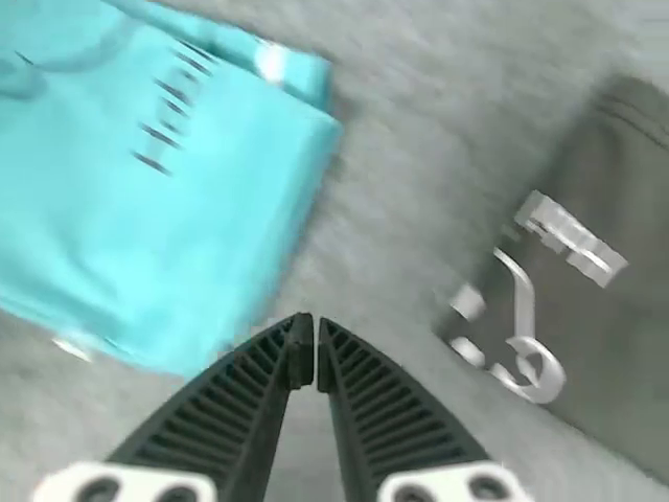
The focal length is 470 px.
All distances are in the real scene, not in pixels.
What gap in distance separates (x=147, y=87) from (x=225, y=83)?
3.5 centimetres

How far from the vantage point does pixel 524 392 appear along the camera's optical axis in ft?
0.808

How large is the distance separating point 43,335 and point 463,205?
0.751 ft

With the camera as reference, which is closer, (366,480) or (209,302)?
(366,480)

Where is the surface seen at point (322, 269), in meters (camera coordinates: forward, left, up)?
(0.251, 0.012, -0.009)

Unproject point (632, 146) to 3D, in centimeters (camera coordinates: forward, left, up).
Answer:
(22.8, -13.9, 5.1)

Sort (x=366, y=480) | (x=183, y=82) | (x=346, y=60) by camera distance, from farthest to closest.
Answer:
(x=346, y=60) → (x=183, y=82) → (x=366, y=480)

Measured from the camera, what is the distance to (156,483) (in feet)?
0.233

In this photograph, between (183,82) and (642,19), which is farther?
(642,19)

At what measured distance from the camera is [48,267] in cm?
21.9

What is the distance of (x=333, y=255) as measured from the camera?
0.251m

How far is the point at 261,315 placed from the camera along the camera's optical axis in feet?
0.819

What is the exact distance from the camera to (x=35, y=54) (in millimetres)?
212

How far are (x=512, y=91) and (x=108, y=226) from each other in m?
0.215

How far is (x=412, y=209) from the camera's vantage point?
0.828ft

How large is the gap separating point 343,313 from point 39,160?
16.2 cm

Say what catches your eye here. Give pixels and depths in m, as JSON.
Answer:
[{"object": "dark shirt", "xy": [585, 261], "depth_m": 0.245}]

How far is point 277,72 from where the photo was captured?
0.728ft
